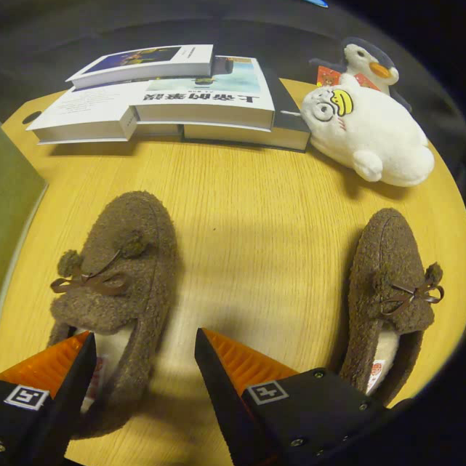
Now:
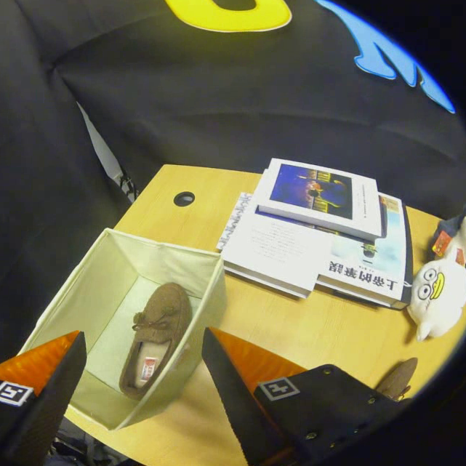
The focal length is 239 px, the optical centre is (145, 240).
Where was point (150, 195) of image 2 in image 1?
[6, 125]
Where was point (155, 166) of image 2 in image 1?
[15, 105]
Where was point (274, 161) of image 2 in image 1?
[102, 57]
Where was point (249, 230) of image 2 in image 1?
[59, 103]
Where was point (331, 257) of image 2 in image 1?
[148, 92]
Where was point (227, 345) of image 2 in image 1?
on the gripper
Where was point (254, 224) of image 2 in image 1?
[66, 98]
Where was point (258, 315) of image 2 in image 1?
[80, 182]
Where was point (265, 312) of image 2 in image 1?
[89, 177]
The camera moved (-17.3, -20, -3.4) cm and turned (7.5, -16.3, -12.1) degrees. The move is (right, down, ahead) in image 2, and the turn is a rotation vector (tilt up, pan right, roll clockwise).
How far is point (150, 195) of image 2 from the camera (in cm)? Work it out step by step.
Same point in image 1: (6, 125)
Lens distortion: too large to triangulate
Estimated depth: about 68.9 cm
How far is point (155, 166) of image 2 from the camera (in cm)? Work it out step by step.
Same point in image 1: (15, 105)
Lens distortion: too large to triangulate
Estimated depth: about 87.5 cm
